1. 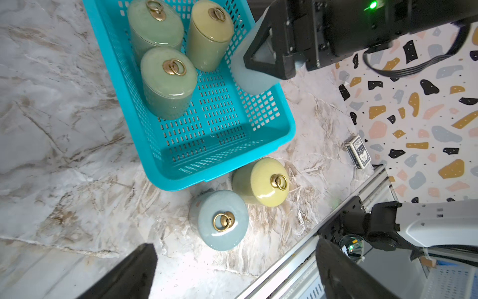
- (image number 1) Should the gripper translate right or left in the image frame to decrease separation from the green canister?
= left
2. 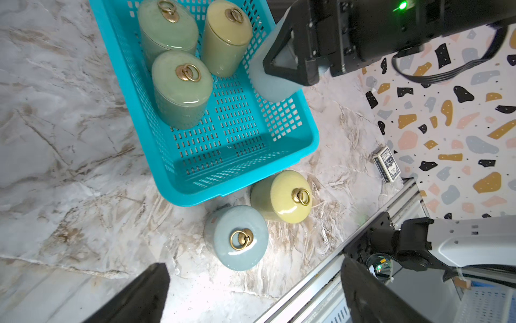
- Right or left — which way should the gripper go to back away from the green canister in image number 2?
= right
